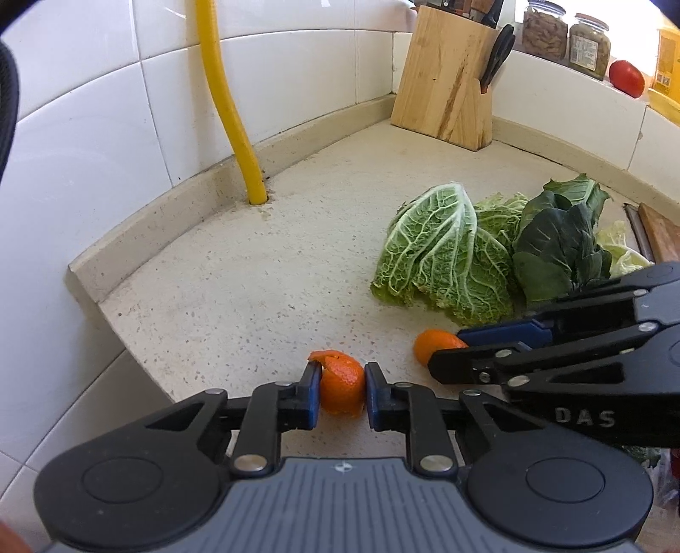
The depth of the spot at (385, 263) is 191 millimetres.
The distance between the lens and the spot at (339, 59) is 357 millimetres.
In this photo, of the spot at (298, 173) and the spot at (470, 494), the one closer to the camera is the spot at (470, 494).
The z-distance from the camera to the spot at (288, 121) is 344 millimetres.
